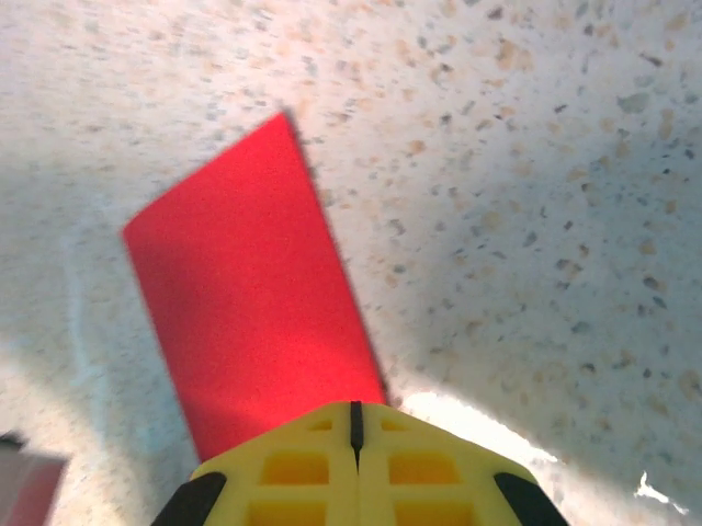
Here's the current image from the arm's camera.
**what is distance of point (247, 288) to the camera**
13.9 cm

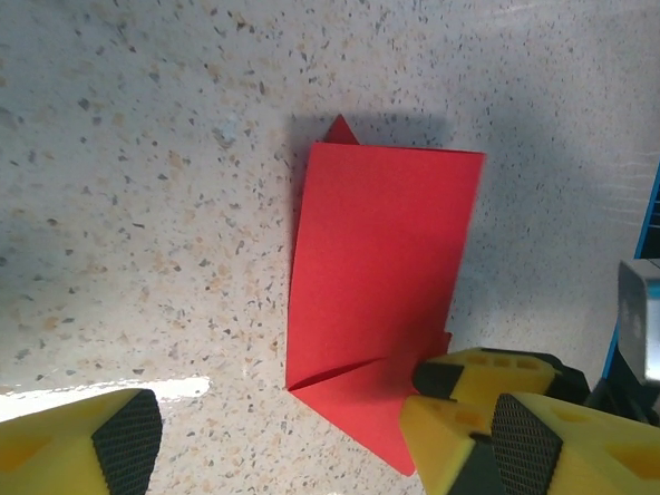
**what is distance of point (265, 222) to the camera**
15.0 cm

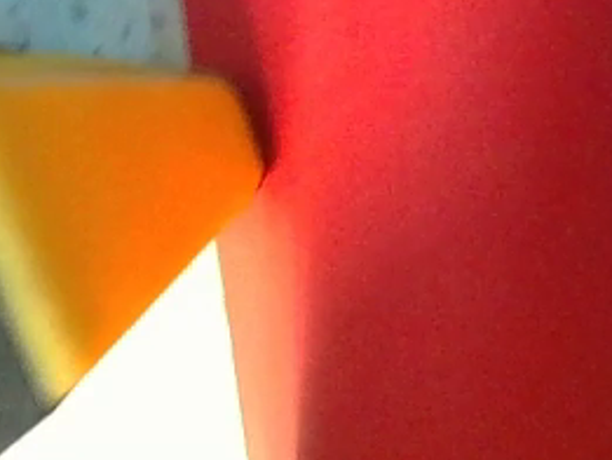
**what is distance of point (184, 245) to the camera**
10.9 cm

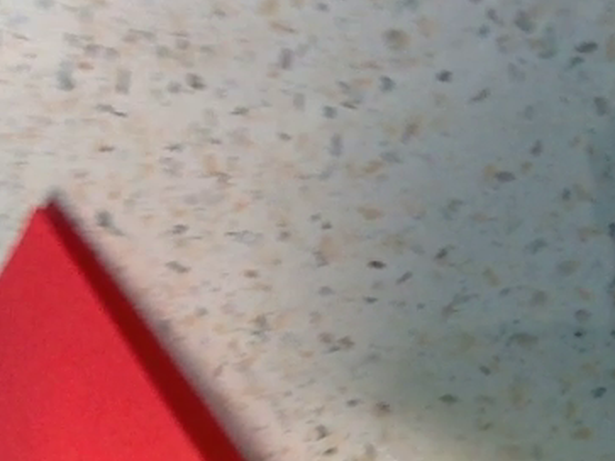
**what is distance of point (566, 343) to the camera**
9.9 cm

